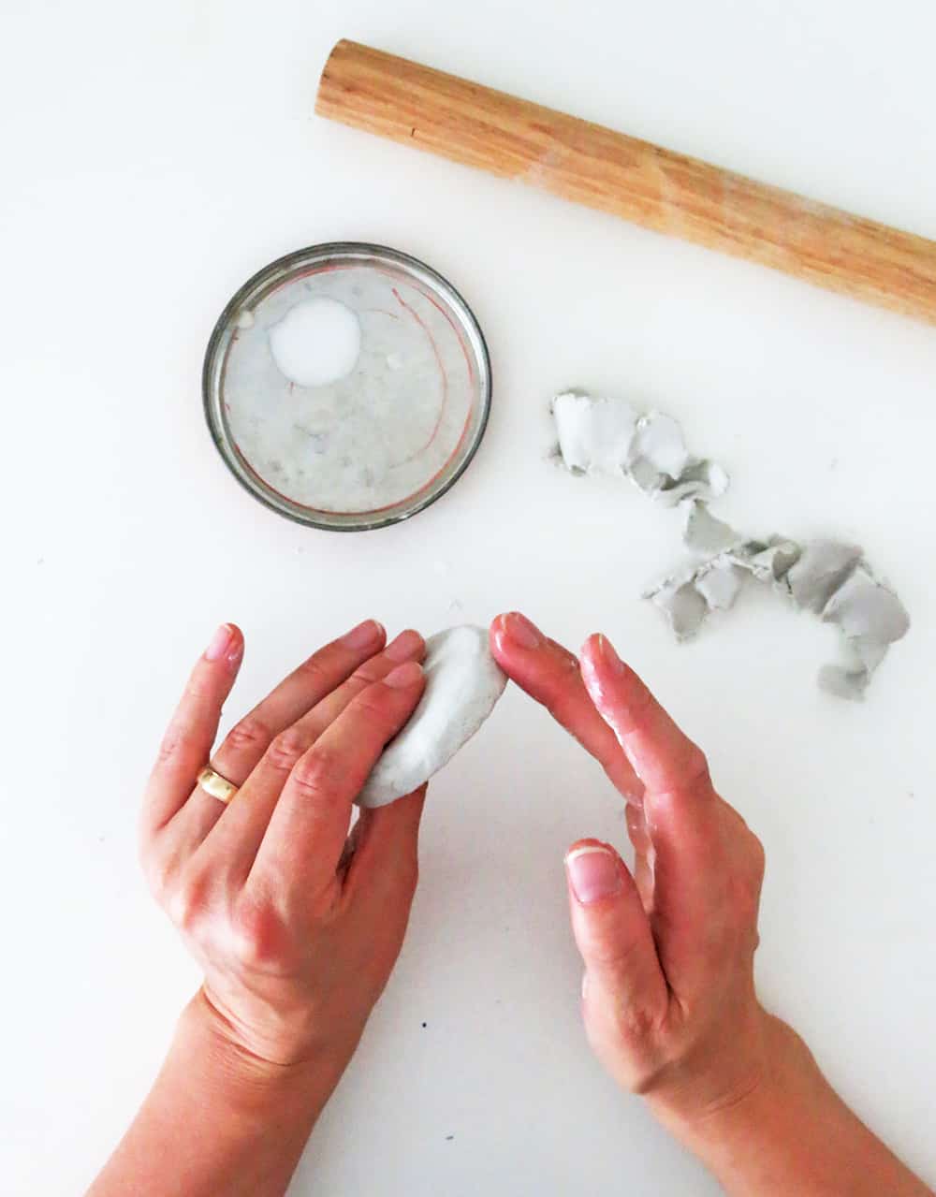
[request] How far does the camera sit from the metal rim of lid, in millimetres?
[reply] From the lens, the metal rim of lid is about 578 mm away.
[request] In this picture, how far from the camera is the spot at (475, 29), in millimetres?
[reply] Looking through the camera, the spot at (475, 29) is about 604 mm away.
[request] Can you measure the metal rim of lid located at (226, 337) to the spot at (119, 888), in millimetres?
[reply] The 3D distance between the metal rim of lid located at (226, 337) and the spot at (119, 888) comes to 195 mm.
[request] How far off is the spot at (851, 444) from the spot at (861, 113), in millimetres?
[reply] The spot at (861, 113) and the spot at (851, 444) are 123 mm apart.
